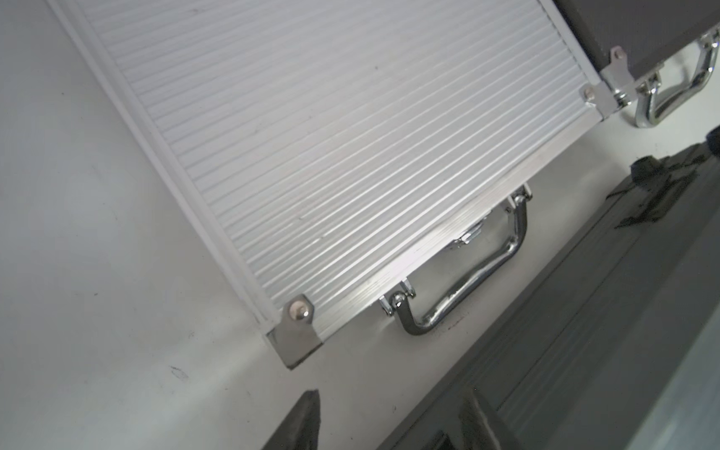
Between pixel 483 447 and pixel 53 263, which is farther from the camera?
pixel 53 263

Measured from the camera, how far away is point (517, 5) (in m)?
0.145

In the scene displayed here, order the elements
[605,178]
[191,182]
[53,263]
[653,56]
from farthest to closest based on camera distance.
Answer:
[605,178] → [653,56] → [53,263] → [191,182]

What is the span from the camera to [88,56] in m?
0.096

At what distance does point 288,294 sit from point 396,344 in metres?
0.092

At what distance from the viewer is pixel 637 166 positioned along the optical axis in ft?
0.641

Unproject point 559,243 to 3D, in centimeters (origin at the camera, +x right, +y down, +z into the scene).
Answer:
(14.6, 1.2, 20.6)

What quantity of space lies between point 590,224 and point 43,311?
0.328 metres

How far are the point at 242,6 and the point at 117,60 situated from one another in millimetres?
49

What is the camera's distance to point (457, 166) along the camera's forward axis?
0.123 meters

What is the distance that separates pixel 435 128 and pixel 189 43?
10.2cm

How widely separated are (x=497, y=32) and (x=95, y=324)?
237 mm

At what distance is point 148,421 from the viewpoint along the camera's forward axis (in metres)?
0.135

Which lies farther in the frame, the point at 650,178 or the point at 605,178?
the point at 605,178

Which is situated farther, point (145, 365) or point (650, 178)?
point (650, 178)

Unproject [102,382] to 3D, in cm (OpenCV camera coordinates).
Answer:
(-12.1, 6.9, 13.3)

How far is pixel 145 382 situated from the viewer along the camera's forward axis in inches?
5.37

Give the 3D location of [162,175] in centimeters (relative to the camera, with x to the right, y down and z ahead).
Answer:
(-6.7, -1.6, 9.5)

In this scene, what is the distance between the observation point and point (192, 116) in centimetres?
10.1

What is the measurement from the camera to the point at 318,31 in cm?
11.7

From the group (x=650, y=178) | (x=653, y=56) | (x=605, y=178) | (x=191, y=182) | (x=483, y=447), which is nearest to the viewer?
(x=483, y=447)

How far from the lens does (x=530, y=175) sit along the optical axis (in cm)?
13.0

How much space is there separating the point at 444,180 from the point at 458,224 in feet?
0.060
